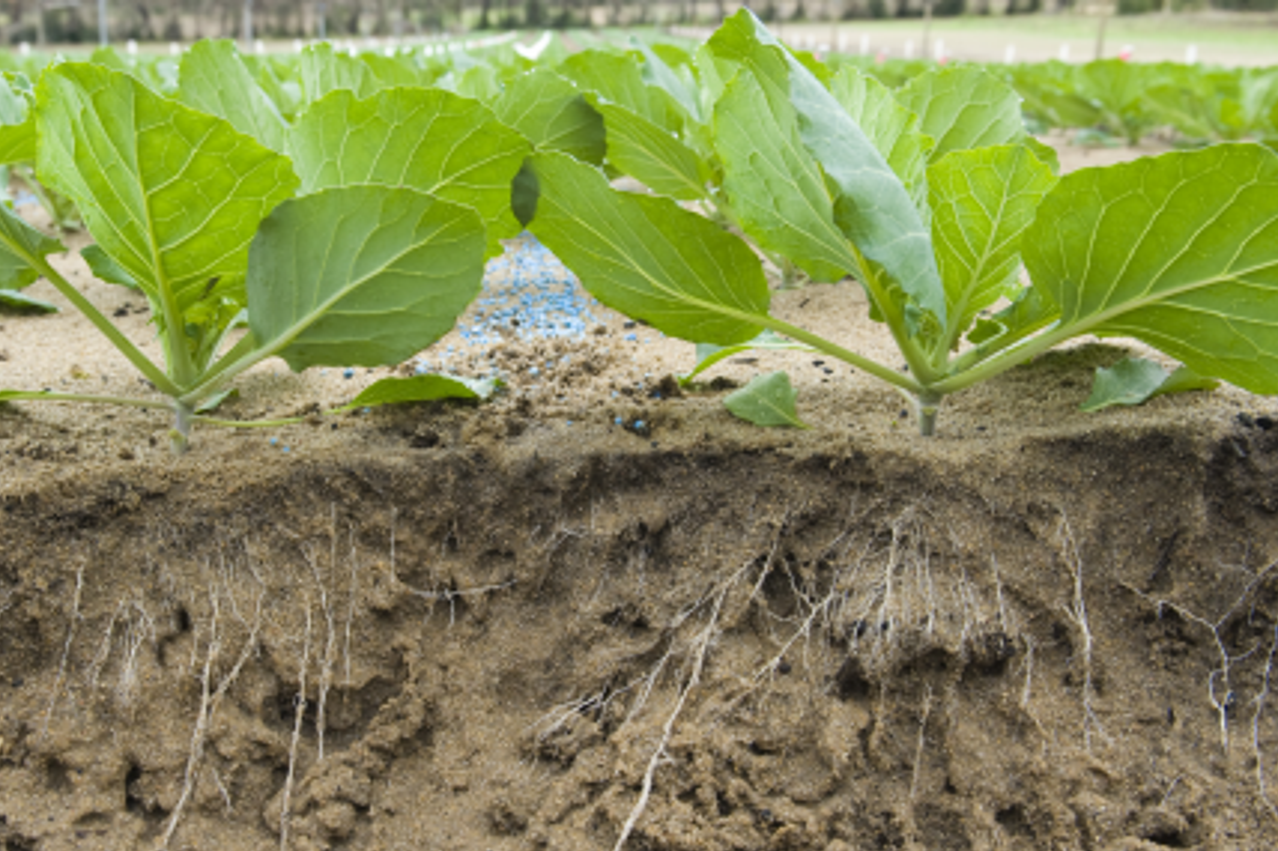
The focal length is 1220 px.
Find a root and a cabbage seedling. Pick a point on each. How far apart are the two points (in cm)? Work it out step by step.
Root: pixel (1082, 631), depth ≈ 45.6 cm
Cabbage seedling: pixel (974, 234), depth ≈ 44.0 cm
Offset across the image ≈ 15.3 cm
Depth offset = 45.6 − 44.0 = 1.6 cm
Distance = √(offset across the image² + depth offset²) = √(15.3² + 1.6²) = 15.4 cm
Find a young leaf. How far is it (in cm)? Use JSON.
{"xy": [1222, 264], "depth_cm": 39.6}
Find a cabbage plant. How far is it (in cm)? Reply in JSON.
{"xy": [201, 216], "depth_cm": 41.4}
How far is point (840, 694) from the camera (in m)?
0.46
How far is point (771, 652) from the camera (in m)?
0.46
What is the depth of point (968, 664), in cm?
45.4
